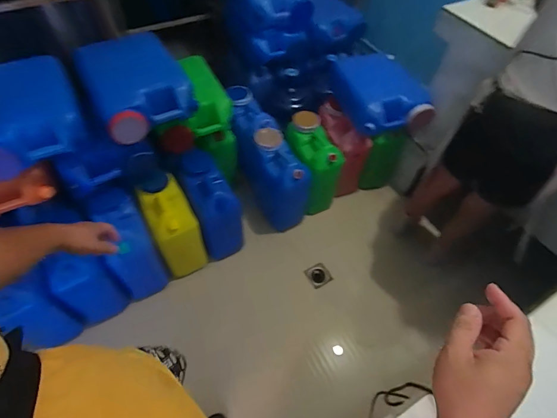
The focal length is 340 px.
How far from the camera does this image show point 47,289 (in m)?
1.067

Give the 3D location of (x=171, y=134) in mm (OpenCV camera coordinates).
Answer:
(-422, -293, 1329)

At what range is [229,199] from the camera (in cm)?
135.7

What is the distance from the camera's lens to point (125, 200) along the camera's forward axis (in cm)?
126.5

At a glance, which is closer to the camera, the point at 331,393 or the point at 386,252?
the point at 331,393

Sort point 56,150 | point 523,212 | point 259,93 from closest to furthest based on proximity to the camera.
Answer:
point 56,150
point 523,212
point 259,93

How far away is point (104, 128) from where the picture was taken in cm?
107.5

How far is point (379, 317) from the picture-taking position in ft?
4.716

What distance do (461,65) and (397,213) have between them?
2.224ft

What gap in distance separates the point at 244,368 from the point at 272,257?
50.0 cm

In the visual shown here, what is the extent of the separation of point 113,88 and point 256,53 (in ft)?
2.790

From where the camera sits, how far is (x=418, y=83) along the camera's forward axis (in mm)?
1502

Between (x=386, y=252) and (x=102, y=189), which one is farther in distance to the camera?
(x=386, y=252)

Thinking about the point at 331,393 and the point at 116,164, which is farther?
the point at 331,393

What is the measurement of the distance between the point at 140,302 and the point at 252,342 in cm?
53.8

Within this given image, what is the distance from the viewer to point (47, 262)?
1022 mm

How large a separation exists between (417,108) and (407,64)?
319mm

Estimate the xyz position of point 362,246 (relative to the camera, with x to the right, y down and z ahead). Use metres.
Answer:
(0.390, 0.176, 1.569)

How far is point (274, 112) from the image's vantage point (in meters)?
1.746

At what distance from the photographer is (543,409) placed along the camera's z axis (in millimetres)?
507

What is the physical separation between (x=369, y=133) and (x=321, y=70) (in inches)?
19.70

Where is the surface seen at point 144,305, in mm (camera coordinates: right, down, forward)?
(-610, 437, 1529)

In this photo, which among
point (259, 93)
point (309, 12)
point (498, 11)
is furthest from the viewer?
point (259, 93)
